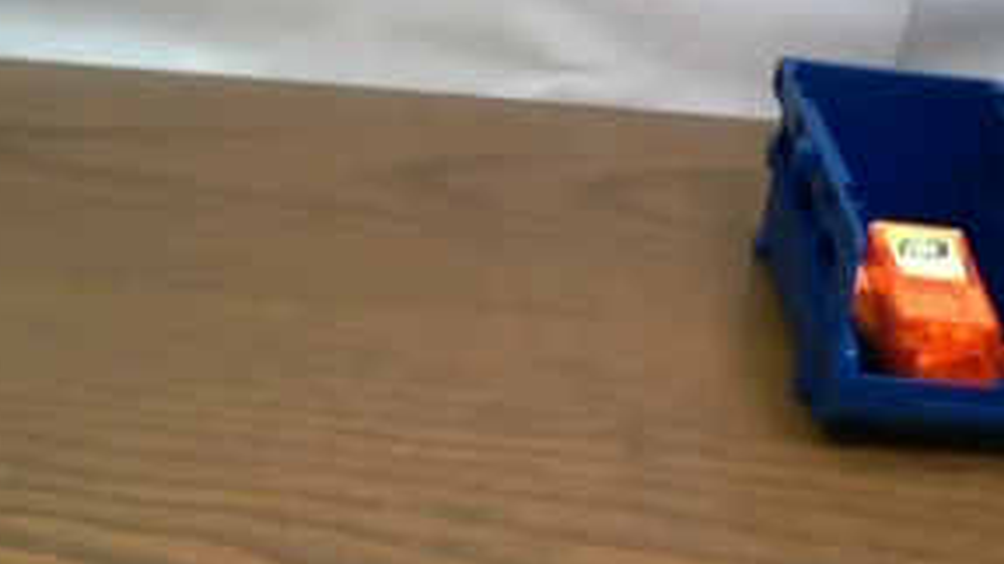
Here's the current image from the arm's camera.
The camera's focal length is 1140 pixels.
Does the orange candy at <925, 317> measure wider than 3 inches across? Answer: No
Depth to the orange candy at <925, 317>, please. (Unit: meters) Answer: Approx. 0.387 meters
